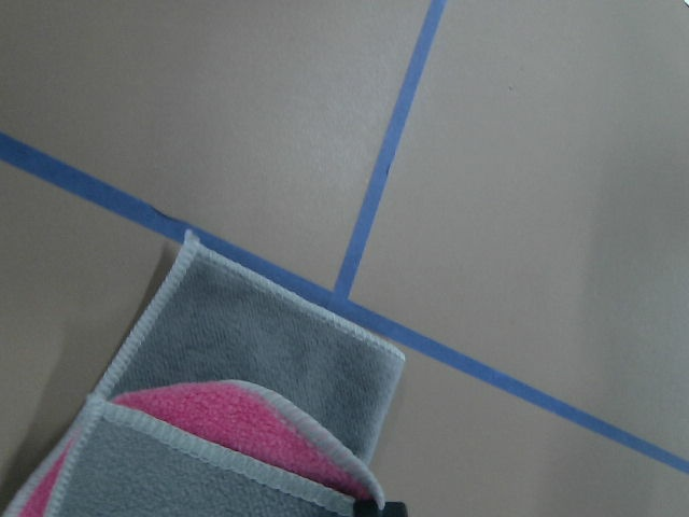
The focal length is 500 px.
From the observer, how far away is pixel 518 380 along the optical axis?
33.4 cm

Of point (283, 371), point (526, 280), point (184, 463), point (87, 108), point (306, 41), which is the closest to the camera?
point (184, 463)

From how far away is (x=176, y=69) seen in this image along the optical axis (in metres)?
0.24

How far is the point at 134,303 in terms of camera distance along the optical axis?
221 millimetres

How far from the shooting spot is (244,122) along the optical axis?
0.25 m

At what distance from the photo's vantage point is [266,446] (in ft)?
0.65

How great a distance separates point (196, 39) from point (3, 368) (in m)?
0.17

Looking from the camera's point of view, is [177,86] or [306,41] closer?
[177,86]

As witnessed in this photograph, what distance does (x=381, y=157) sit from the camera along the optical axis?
291mm

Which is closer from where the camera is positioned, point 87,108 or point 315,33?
point 87,108

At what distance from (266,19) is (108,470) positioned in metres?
0.22

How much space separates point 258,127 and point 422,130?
106 mm

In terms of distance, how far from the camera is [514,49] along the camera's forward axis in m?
0.35

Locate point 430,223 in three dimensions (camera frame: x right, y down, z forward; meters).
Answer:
(0.052, -0.023, 0.305)

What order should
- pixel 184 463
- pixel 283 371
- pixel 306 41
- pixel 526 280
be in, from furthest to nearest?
pixel 526 280
pixel 306 41
pixel 283 371
pixel 184 463

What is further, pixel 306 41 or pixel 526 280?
pixel 526 280

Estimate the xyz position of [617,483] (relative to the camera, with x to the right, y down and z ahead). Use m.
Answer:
(0.209, 0.171, 0.382)

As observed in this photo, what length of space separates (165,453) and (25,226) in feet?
0.35

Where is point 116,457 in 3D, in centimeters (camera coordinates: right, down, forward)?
(-8.6, 7.4, 18.9)

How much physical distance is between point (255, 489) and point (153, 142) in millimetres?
157

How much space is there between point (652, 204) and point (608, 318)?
4.56 inches

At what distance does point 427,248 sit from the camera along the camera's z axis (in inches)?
11.94

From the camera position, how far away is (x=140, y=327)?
218 mm
